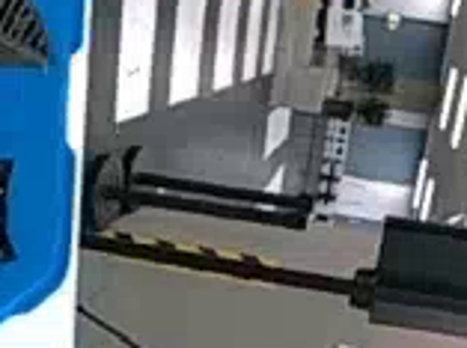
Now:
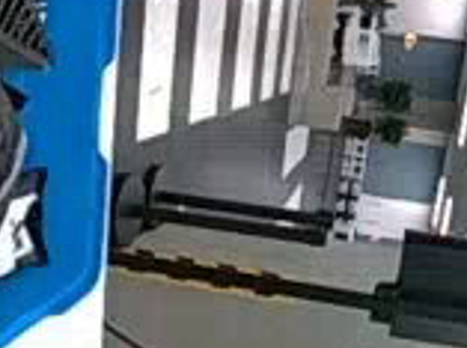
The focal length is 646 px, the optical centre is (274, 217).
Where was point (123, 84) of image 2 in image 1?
[98, 67]
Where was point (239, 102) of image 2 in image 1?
[220, 83]
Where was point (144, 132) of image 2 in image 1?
[123, 113]
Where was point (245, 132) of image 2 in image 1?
[226, 113]
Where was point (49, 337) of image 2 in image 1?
[17, 336]
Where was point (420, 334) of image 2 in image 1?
[398, 320]
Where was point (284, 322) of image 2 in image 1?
[263, 306]
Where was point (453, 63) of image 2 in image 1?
[436, 45]
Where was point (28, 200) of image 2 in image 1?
out of view
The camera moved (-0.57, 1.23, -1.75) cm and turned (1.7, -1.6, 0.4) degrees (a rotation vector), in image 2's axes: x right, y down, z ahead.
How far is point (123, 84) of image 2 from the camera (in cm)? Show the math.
Match in image 1: (98, 67)
Lens distortion: small
Without the rotation = (98, 67) rotated by (-1.7, 1.6, -0.4) degrees = (117, 89)
Parallax in x = 117 − 123 = -6 px, too small to triangulate
Depth ≈ 261.2 cm
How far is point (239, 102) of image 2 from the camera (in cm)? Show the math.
Match in image 1: (220, 83)
Lens distortion: small
Without the rotation = (220, 83) rotated by (-1.7, 1.6, -0.4) degrees = (238, 103)
Parallax in x = 238 − 239 = -1 px, too small to triangulate
Depth ≈ 456.9 cm
